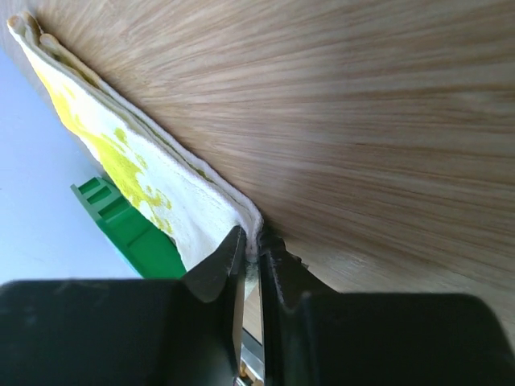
How far does the arm still need to advance before the fingertips are even with the towel near (170, 185)?
[1] 4 centimeters
[2] 10 centimeters
[3] 18 centimeters
[4] 6 centimeters
[1]

Sideways, where's the towel near (170, 185) compared to the fingertips?
[1] left 5 centimeters
[2] right 5 centimeters
[1]

